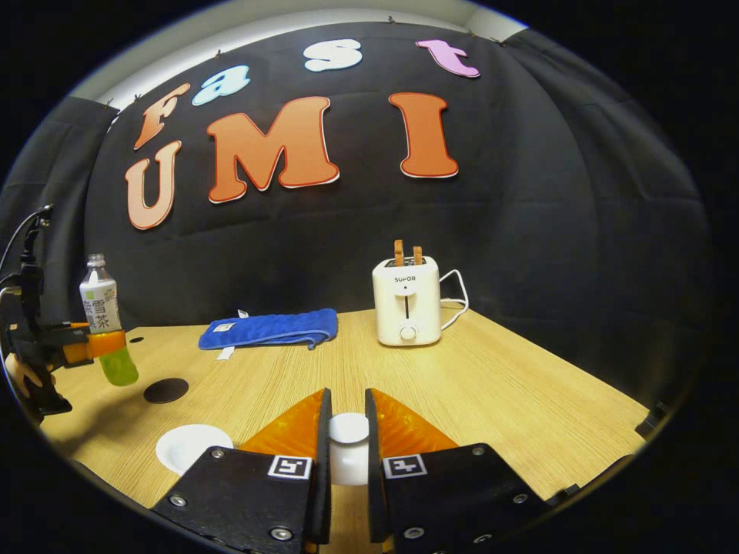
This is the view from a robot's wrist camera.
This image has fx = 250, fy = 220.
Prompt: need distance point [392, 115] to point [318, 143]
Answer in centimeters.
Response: ~21.7 centimeters

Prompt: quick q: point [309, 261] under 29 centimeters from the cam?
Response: no

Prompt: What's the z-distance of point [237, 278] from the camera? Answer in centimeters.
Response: ~60.0 centimeters

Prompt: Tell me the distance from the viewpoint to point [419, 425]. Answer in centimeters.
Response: ~10.0 centimeters

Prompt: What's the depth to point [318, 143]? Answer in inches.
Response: ~20.8 inches

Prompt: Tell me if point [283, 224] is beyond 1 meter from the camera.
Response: no

